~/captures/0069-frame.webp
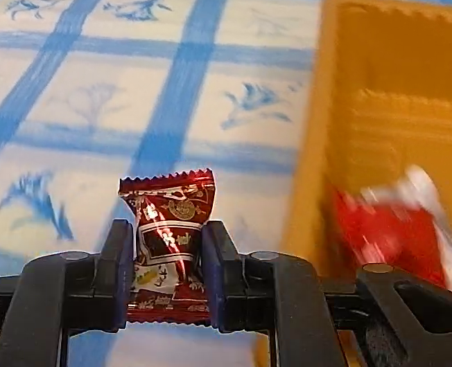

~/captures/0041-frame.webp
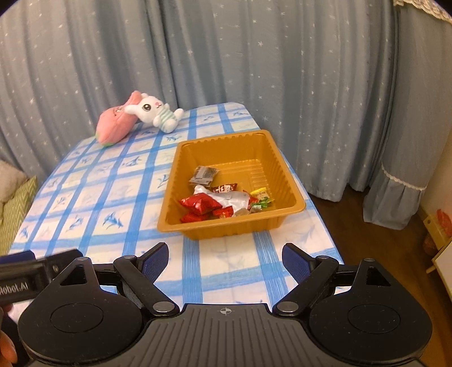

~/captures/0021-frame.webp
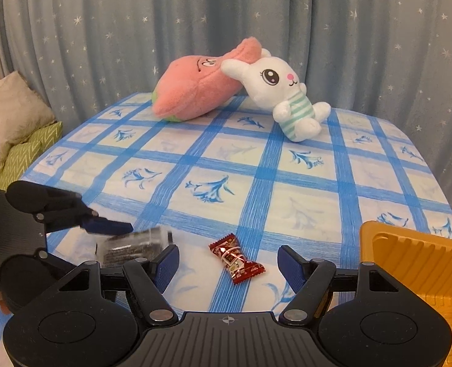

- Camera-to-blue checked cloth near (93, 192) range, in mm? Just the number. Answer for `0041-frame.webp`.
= 489
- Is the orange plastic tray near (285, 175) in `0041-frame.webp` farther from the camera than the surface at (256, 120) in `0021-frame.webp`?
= nope
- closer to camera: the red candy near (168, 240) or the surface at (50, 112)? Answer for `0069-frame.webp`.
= red candy near (168, 240)
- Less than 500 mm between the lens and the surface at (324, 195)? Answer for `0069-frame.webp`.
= yep
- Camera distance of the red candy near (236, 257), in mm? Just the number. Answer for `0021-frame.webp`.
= 198
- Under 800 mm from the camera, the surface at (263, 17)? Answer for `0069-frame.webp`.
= yep
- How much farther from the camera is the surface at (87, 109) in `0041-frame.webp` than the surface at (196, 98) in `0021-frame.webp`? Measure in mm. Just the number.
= 390
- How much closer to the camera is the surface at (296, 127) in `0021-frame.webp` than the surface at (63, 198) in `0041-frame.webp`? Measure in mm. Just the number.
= 152
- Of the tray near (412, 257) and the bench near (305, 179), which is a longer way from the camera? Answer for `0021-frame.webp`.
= bench
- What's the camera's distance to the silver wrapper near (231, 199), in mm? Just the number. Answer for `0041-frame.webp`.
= 360
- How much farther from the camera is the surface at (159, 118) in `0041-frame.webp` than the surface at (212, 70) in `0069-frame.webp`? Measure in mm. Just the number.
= 258
